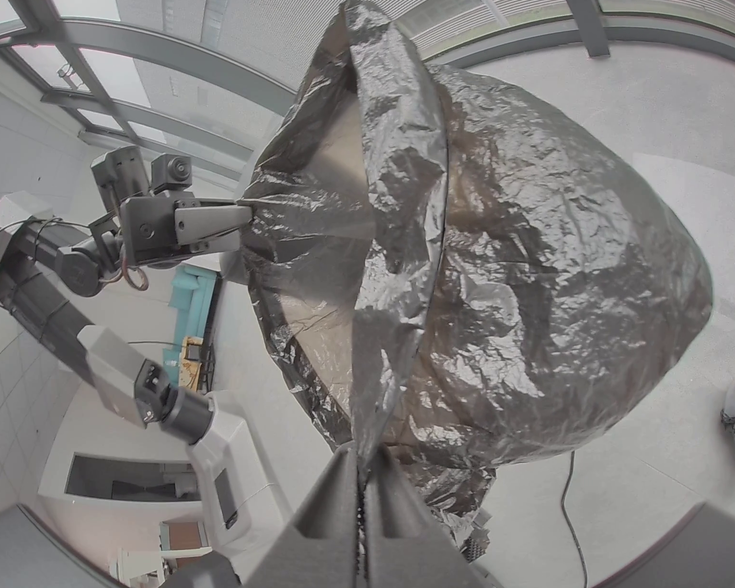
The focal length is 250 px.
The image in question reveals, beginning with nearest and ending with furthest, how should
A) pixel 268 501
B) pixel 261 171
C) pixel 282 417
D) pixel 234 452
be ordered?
1. pixel 261 171
2. pixel 268 501
3. pixel 234 452
4. pixel 282 417

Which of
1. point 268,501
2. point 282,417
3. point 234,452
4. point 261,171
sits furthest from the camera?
point 282,417

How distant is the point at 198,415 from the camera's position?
31.2cm

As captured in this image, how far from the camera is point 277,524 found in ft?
0.614

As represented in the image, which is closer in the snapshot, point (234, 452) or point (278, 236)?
point (278, 236)

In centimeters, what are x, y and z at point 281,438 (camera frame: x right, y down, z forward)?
(-41.2, 69.7, 104.0)

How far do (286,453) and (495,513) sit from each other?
955 mm

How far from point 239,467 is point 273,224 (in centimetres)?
32.2

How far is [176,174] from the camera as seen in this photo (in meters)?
0.163

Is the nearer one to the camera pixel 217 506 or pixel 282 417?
pixel 217 506

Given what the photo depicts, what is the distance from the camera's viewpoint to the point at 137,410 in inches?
9.60

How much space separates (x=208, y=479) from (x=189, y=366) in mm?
3050

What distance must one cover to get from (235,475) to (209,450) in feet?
0.253

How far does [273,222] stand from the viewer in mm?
145

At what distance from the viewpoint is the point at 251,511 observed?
0.208 m

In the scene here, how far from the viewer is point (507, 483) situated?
339mm

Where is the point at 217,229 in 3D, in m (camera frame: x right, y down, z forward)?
(-0.104, -0.046, 0.153)

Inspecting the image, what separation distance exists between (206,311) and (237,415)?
3.634 metres

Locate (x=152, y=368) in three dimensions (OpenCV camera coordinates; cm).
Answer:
(-33.4, 11.2, 29.5)

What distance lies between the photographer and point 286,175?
0.455 feet

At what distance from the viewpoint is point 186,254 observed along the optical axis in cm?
16.6

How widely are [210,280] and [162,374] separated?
3432 millimetres

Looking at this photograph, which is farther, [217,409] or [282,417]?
[282,417]
